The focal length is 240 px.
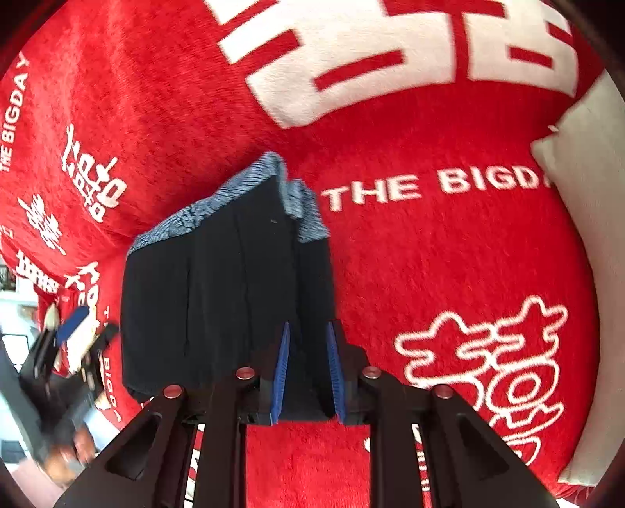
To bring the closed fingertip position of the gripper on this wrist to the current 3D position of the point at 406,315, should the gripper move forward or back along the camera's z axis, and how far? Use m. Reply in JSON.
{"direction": "forward", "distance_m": 0.043}

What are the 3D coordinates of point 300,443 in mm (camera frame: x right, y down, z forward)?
(-6, 164, 177)

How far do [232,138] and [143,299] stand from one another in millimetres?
196

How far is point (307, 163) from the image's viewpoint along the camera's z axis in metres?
0.23

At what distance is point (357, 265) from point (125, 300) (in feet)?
0.88

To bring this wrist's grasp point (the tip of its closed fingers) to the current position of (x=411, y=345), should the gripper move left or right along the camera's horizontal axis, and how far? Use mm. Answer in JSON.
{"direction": "right", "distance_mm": 78}

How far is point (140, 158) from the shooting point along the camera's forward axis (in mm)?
188

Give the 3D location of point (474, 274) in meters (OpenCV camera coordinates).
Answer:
(0.131, 0.008, 0.156)

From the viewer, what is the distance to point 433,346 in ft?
0.51

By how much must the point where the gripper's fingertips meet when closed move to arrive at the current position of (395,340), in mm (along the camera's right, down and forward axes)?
(66, 22, 41)

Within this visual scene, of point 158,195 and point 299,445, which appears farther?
point 158,195

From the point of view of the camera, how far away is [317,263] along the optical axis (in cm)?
17.3

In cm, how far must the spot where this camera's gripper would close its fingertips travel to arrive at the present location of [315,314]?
3.5

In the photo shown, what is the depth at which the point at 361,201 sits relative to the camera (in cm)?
21.1

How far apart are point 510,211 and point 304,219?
18.3 centimetres

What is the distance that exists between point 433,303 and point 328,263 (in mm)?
88

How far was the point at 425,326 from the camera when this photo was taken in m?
0.16

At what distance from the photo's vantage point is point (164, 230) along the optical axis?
23.4 centimetres

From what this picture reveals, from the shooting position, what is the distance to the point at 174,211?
11.42 inches

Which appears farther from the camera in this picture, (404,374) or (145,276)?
(145,276)

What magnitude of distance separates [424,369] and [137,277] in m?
0.30

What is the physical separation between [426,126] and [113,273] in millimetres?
639

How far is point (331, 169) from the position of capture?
23.2 cm

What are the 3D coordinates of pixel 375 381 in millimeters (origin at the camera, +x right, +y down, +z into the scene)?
(23, 40, 74)
